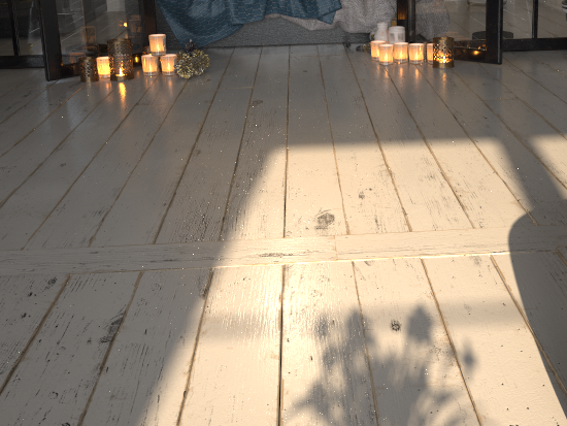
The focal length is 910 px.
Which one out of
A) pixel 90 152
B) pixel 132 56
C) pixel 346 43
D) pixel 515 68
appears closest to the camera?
pixel 90 152

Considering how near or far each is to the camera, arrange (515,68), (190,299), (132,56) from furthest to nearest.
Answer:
(132,56)
(515,68)
(190,299)

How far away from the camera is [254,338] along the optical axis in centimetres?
174

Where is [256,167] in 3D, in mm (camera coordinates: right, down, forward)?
(-84, -142, 2850)

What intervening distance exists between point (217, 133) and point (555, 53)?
7.29 ft

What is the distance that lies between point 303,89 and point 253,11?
1205mm

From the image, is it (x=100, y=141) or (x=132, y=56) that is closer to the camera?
(x=100, y=141)

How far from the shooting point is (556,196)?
2436mm

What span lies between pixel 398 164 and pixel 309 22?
2.49 metres

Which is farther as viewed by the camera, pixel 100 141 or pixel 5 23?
pixel 5 23

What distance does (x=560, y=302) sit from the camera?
5.94ft

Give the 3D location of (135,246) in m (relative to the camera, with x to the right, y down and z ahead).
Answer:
(-0.35, 0.08, 2.24)

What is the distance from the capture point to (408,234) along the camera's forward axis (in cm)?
222

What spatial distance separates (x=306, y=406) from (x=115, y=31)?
3415 mm

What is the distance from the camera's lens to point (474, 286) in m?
1.91

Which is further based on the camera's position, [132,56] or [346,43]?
[346,43]

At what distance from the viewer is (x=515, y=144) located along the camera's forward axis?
9.72 ft

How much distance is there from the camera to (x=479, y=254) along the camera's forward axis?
6.81 feet

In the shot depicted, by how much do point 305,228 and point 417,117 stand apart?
1252mm

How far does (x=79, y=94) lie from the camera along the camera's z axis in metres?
4.09

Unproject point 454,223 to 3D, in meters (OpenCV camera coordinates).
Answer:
(0.43, 0.03, 2.28)

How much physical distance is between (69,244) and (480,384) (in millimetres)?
1152

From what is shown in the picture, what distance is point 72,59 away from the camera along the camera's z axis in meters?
4.44
